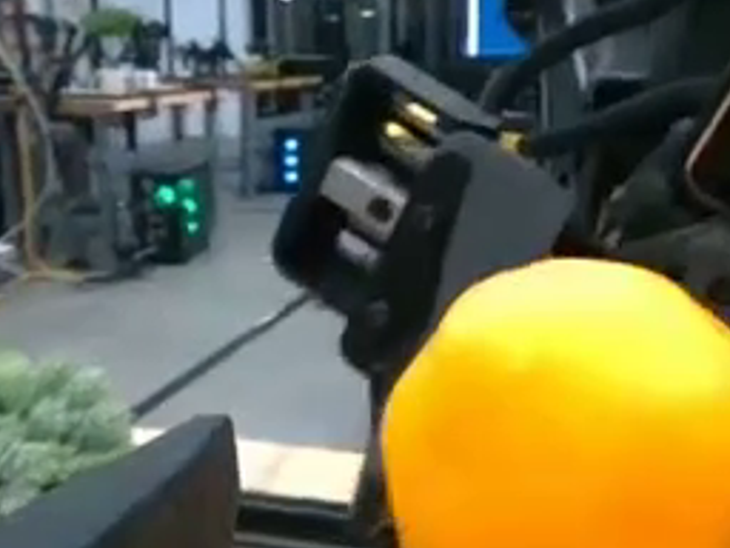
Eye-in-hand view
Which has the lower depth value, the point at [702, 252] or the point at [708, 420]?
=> Should be the point at [708, 420].
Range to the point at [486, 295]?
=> Roughly 11.6 centimeters.
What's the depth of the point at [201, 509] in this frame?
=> I'd estimate 9.7 centimeters.
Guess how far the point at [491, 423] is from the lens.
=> Looks like 10.6 centimeters.
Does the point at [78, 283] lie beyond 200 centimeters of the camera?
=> Yep
